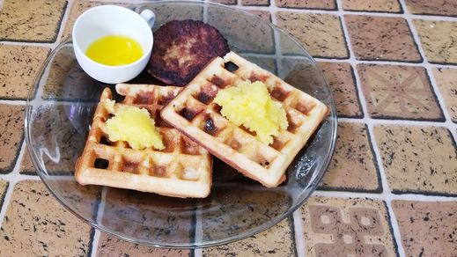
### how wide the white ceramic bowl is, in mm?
77

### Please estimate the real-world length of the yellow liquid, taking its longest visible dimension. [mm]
51

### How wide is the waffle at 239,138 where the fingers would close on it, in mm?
112

